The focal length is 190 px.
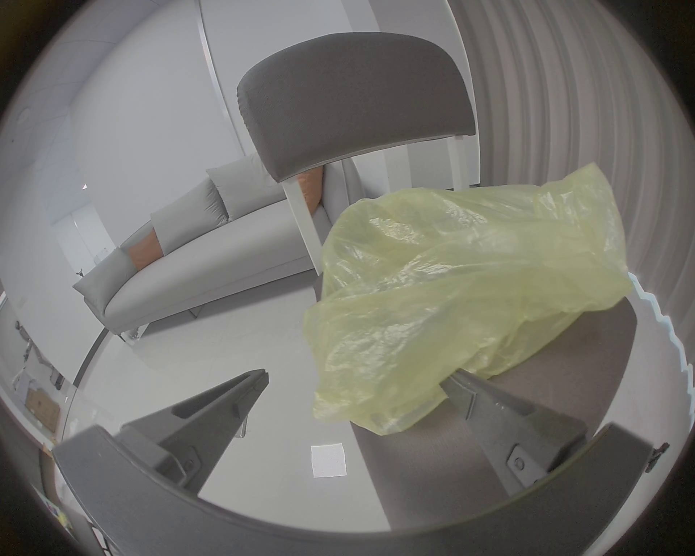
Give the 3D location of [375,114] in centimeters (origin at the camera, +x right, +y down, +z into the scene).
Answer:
(3.9, -23.4, 21.2)

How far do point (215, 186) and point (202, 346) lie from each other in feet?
3.498

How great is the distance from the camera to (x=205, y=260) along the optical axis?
81.2cm

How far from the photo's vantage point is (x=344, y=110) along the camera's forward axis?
0.663 ft

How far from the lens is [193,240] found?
1.148 meters

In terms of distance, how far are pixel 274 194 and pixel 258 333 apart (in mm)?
838

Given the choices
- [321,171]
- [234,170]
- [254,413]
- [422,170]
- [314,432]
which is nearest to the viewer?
[314,432]

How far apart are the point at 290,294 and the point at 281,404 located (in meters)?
0.598

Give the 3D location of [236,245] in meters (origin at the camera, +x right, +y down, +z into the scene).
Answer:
(-0.523, -0.160, 0.794)

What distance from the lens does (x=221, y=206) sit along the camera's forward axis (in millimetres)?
1147

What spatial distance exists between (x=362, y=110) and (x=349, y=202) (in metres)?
0.545

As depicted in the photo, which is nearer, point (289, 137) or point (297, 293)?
point (289, 137)

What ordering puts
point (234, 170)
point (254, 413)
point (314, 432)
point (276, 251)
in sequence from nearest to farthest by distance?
point (314, 432) < point (254, 413) < point (276, 251) < point (234, 170)

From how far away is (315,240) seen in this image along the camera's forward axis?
0.321 metres

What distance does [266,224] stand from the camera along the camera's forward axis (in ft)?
2.667

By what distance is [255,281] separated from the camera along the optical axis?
91.5 centimetres

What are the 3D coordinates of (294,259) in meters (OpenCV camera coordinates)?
(-0.254, -0.095, 0.876)

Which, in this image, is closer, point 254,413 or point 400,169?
point 254,413

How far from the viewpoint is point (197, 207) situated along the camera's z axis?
1.065 m

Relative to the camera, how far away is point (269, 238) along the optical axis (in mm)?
784

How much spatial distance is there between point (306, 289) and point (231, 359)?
53.2 centimetres

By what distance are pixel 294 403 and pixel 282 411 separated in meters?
0.051

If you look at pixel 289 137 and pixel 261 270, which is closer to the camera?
pixel 289 137
